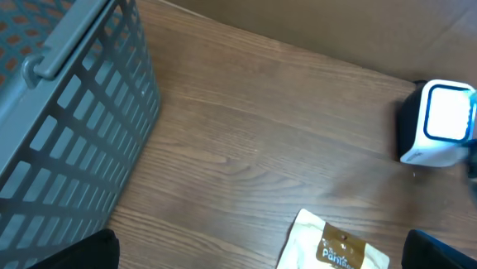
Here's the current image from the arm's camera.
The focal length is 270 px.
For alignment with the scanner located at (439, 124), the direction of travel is right.
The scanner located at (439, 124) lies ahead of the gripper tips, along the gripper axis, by 31 cm.
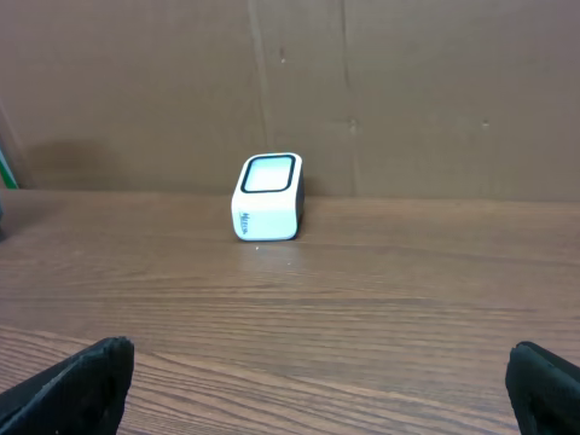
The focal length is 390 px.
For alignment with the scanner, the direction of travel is left.
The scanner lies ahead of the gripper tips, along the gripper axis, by 42 cm.
